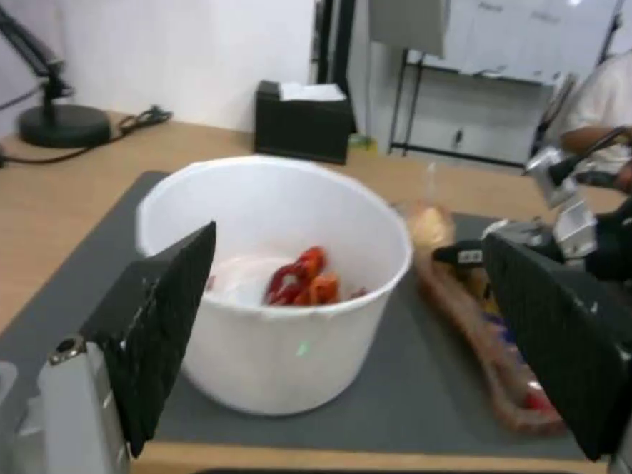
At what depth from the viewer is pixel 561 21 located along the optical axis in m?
2.840

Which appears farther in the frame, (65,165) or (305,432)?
(65,165)

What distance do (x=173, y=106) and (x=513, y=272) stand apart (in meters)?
0.852

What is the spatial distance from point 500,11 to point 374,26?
4.745 feet

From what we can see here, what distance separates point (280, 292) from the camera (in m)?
0.355

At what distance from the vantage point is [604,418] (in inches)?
2.93

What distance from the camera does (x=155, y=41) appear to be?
30.74 inches

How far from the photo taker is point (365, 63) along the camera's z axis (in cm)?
292.7

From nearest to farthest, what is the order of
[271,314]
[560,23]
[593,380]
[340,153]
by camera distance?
[593,380]
[271,314]
[340,153]
[560,23]

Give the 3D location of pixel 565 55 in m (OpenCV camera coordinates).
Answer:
(2.143, -1.170, 2.934)

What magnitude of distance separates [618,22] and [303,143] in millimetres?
3537

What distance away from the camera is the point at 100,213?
1.552 ft

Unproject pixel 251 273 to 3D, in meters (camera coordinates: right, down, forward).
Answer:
(-0.075, 0.033, 0.414)

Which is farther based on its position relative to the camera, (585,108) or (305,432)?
(585,108)

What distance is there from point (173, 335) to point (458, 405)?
0.964ft

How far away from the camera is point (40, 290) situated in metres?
0.347

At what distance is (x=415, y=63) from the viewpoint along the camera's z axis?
2.732m

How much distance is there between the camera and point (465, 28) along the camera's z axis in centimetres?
277.2

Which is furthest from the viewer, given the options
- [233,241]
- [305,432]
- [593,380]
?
[233,241]

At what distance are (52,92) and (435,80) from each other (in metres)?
2.983

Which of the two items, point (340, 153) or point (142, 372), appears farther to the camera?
point (340, 153)

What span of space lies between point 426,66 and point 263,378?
9.779ft

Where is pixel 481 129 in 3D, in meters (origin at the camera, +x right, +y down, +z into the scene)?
(1.553, -0.753, 3.213)
